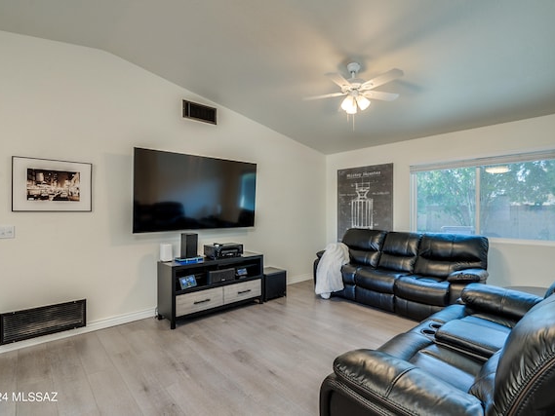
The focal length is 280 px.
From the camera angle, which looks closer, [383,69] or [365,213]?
[383,69]

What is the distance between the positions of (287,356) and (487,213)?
3.27 meters

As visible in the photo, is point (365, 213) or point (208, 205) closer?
point (208, 205)

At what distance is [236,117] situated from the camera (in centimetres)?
424

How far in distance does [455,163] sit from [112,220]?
4.54 m

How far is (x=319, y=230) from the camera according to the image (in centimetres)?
555

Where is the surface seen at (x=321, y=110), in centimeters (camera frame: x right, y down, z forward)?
(61, -134, 386)

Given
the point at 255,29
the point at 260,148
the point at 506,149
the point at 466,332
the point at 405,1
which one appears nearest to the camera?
the point at 466,332

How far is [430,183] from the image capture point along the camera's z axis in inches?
171

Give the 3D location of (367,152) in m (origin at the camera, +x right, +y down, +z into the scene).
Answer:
(1.62, -1.00, 5.03)

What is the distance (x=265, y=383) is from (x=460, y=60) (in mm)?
3219

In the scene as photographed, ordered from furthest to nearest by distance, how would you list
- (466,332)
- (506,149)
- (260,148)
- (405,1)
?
1. (260,148)
2. (506,149)
3. (405,1)
4. (466,332)

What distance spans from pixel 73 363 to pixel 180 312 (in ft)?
3.21

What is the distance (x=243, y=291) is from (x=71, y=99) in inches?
113

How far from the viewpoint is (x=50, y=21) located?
103 inches

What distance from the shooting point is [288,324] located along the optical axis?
3162mm

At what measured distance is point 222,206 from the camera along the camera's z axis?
385 cm

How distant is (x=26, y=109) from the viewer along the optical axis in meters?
2.75

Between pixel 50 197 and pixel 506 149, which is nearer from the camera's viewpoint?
pixel 50 197

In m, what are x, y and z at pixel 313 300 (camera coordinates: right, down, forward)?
(0.52, 1.32, 4.00)

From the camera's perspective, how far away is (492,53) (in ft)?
7.85

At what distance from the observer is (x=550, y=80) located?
8.63 feet

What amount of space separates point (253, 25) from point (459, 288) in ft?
10.9
